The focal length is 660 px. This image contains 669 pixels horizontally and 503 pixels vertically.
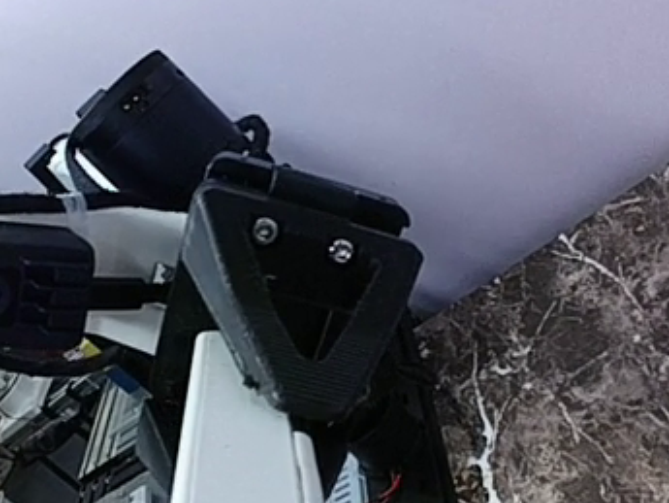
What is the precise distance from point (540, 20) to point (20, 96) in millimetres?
521

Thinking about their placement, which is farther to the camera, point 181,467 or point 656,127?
point 656,127

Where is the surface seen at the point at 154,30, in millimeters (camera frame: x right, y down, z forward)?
(-165, -214, 595)

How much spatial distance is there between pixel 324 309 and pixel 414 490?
1.344 ft

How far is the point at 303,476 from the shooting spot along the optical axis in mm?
111

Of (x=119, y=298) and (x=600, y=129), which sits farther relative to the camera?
(x=600, y=129)

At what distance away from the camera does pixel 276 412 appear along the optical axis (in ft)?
0.428

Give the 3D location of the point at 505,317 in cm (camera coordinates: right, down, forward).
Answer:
(17.0, 6.2, 64.5)

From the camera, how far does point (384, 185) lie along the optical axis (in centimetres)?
67.8

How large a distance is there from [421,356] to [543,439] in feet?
0.650

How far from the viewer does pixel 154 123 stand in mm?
254

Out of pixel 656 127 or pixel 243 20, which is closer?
pixel 243 20

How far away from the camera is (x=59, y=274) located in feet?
0.588

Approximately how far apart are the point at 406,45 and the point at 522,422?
0.359 m

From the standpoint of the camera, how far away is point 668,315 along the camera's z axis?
513mm

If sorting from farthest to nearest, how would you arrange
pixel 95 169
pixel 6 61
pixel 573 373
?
pixel 6 61 → pixel 573 373 → pixel 95 169

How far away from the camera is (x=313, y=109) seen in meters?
0.641

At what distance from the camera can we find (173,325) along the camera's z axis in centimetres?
19.0

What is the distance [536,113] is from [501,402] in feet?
0.962

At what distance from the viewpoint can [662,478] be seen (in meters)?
0.411

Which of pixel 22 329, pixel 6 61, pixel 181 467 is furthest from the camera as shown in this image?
pixel 6 61

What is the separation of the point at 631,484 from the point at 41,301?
414 mm

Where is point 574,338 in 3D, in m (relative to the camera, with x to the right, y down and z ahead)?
(0.216, 0.073, 0.565)
